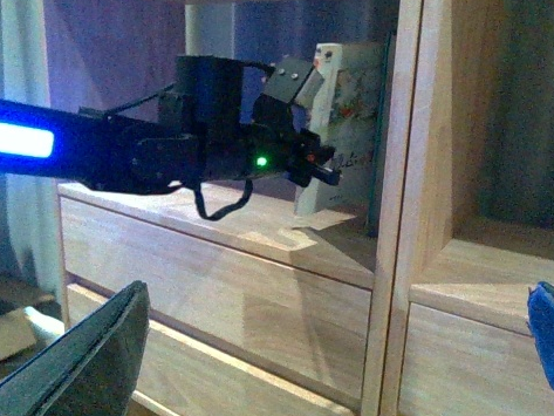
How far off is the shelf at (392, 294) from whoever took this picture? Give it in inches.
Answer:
approximately 18.1 in
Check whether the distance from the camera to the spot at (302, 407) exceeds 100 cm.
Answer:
nope
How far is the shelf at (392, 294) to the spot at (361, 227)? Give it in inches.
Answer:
approximately 5.7 in
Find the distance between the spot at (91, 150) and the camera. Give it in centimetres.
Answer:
approximately 32.7 cm
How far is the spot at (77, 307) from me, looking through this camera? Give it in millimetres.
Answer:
approximately 785 mm
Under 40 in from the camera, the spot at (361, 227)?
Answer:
yep
